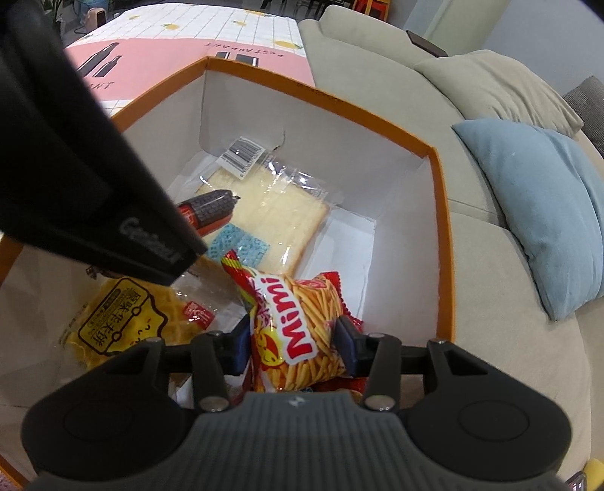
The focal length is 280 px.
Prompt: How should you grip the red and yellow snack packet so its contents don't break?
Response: Gently, without squeezing hard.

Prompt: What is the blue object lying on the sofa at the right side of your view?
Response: It is a light blue cushion.

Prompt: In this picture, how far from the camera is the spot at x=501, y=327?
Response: 25.6 centimetres

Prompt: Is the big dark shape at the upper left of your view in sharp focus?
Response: No, it is very close to the camera and looks blurry.

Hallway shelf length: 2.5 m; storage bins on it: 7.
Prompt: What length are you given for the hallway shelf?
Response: 2.5 m

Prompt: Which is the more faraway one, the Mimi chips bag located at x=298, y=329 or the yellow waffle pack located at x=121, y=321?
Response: the yellow waffle pack

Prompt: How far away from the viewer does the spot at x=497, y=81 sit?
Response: 52.5 centimetres

